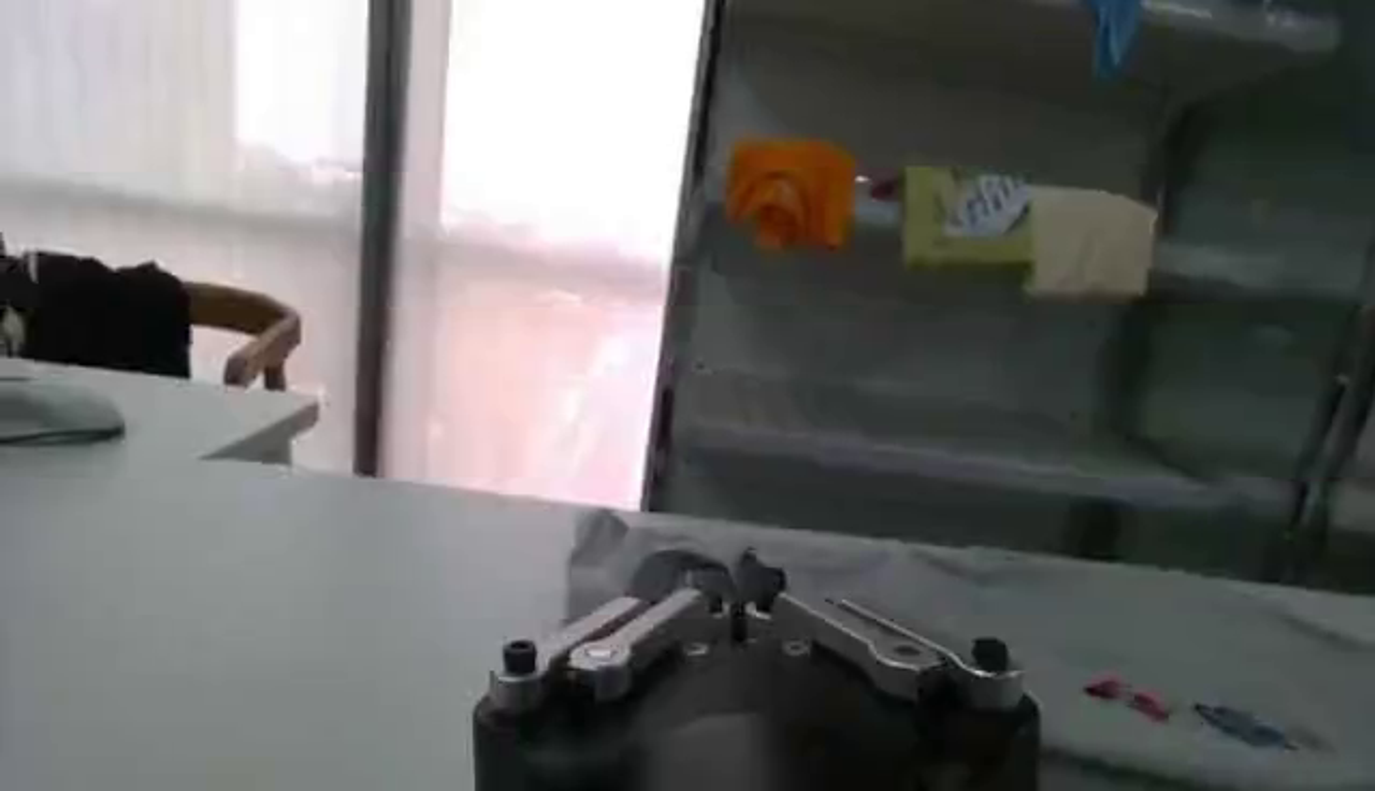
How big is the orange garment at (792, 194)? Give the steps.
Real size ~ 17.6 cm
Edge pixels: (727, 194), (851, 194)
Size in the image = 851 - 727 = 124 px
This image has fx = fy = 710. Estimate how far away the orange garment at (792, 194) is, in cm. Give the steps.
Depth = focal length * real size / size in the image = 710 * 17.6 / 124 = 100.8 cm
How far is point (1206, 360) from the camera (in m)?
1.221
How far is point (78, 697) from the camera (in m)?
0.295
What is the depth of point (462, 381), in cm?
169.9
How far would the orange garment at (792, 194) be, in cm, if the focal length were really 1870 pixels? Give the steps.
Depth = focal length * real size / size in the image = 1870 * 17.6 / 124 = 265.4 cm
